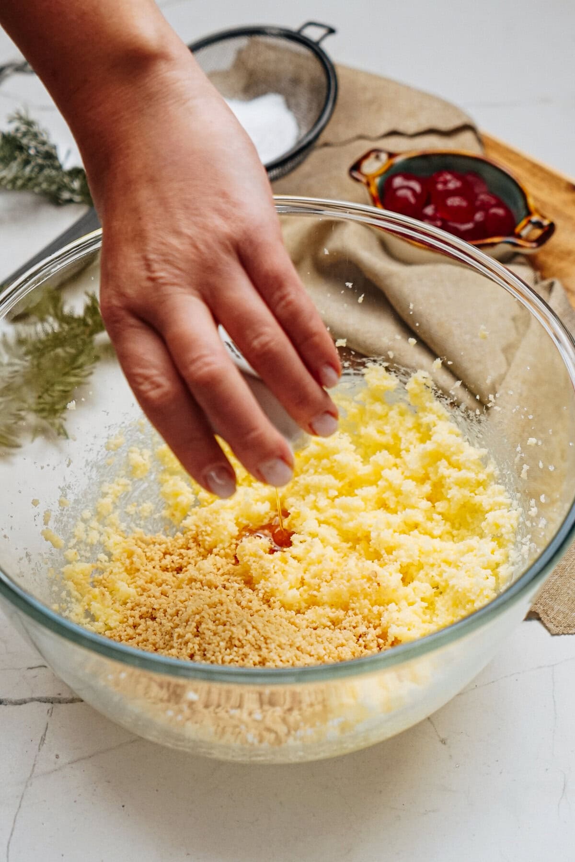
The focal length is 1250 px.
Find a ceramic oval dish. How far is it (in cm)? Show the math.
Location: (463, 164)
Opposite edges: (358, 159), (553, 231)
Size in the image = √((553 - 358)² + (231 - 159)²) = 208 px
Actual size ≈ 12.0 cm
Distance from the camera = focal length × actual size / size in the image = 1250 × 12.0 / 208 = 72.1 cm
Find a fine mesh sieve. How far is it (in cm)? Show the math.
Location: (278, 74)
Opposite edges: (223, 31), (326, 124)
Size in the image = √((326 - 223)² + (124 - 31)²) = 139 px
Actual size ≈ 9.3 cm
Distance from the camera = focal length × actual size / size in the image = 1250 × 9.3 / 139 = 83.6 cm
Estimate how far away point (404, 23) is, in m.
0.92
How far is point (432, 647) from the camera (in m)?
0.46
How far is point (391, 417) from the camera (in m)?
0.61
